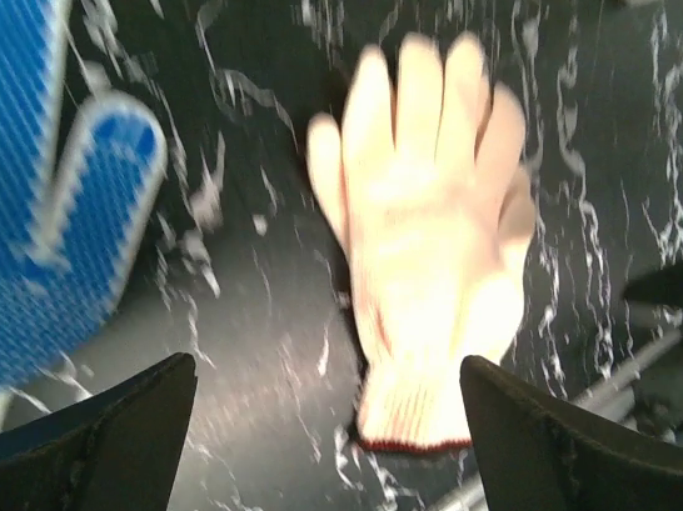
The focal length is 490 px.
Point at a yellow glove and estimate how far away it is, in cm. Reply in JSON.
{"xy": [423, 194], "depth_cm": 24.6}
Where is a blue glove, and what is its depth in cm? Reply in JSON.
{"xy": [36, 250], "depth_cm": 16.9}
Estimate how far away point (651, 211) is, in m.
0.390
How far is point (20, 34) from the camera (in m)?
0.160
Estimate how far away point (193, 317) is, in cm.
20.8
